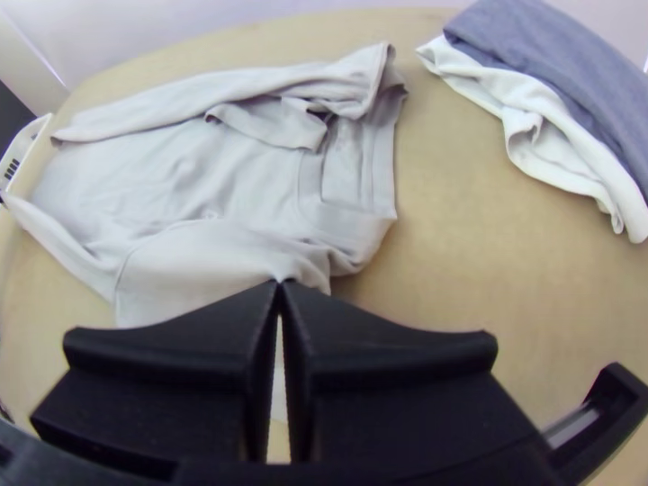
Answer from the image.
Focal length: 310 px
Query: If you measured from the camera, would pixel (85, 141) or pixel (348, 73) be closer? Answer in a sentence.
Result: The closer one is pixel (348, 73).
Query: So how far away from us is pixel (34, 169) in this picture in inches? Answer in a sentence.
Result: Pixel (34, 169) sits about 17.6 inches away.
Query: distance from pixel (344, 139) to pixel (283, 115) in inches? Tell me briefly.
Result: Approximately 2.7 inches.
Query: Compute the depth of pixel (283, 115) in camera coordinates. Measure in inches. Tell me briefly.
Result: About 11.5 inches from the camera.
Query: Between pixel (348, 73) and pixel (85, 141), how far is it in inches? Tell me briefly.
Result: Approximately 18.2 inches.
